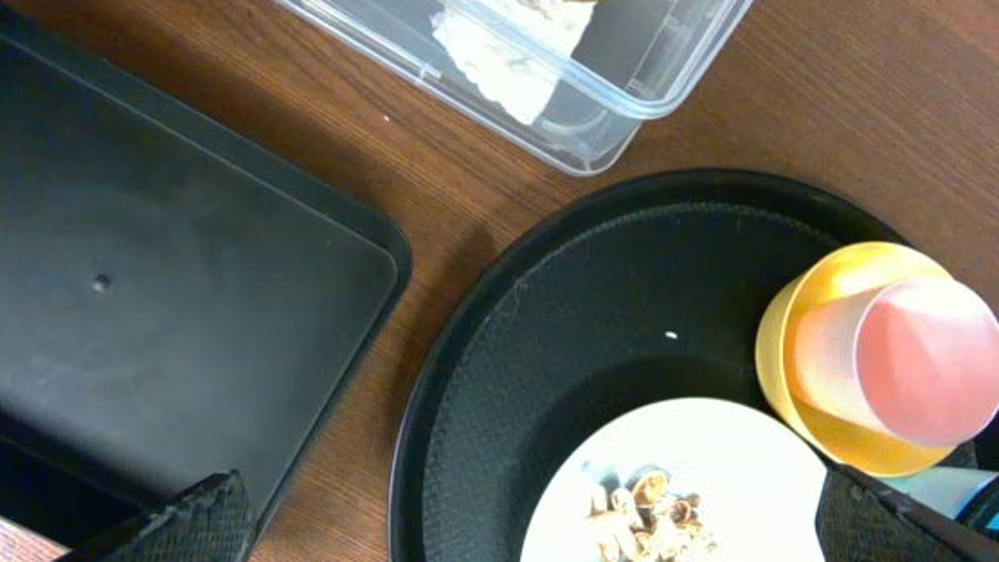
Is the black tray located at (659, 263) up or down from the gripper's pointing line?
down
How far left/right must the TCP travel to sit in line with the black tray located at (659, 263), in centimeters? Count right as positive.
6.9
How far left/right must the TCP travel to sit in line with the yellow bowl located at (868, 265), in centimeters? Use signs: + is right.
17.2
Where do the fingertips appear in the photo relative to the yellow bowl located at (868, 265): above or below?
below
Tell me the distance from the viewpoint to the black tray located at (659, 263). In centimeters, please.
33.3
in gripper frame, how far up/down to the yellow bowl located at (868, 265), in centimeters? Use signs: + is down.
4.8
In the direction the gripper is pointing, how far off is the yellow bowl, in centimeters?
20.8
